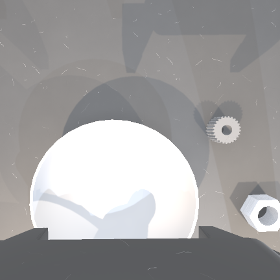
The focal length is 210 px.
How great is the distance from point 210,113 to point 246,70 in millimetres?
68

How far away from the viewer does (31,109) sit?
0.253 meters

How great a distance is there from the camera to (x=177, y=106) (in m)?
0.267

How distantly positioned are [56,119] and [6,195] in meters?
0.122

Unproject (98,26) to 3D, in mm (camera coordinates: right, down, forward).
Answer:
(-51, -140, 253)

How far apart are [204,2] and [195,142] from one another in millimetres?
170

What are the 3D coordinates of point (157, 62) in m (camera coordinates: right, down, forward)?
(0.021, -0.096, 0.262)

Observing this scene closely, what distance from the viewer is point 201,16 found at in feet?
0.859

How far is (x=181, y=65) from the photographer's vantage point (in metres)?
0.264

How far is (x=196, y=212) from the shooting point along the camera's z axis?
0.222 meters

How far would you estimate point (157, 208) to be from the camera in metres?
0.263

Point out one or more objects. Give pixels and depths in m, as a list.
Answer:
- bowl (114, 185): 0.264 m
- nut (269, 216): 0.277 m
- gear (228, 129): 0.261 m

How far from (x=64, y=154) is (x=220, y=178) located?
0.646 feet

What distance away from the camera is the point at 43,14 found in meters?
0.247

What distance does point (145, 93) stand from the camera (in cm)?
26.3
